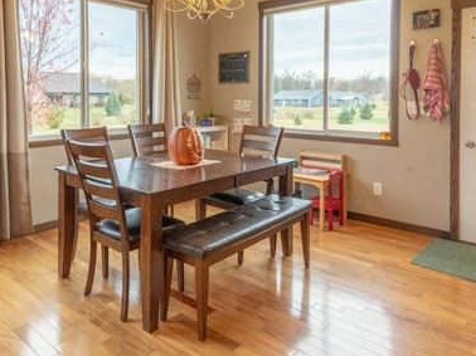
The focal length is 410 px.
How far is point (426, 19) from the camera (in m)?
3.46
